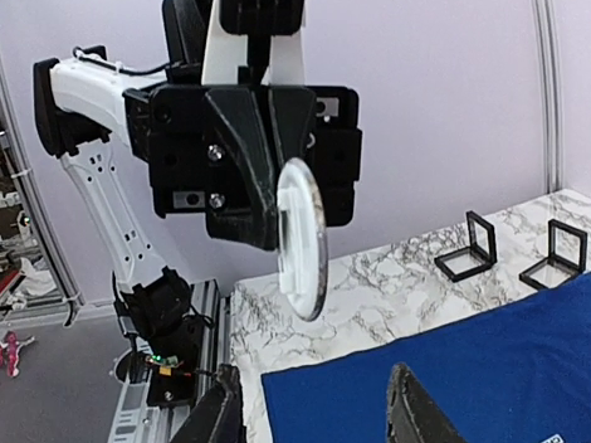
Operator: Which vertical edge of the frame is the closest one to the royal blue panda T-shirt located at (551, 379), right or left?
Robot: Right.
Operator: Does the right half of the photo contain less or more of the royal blue panda T-shirt located at (551, 379) than the left half?
Robot: More.
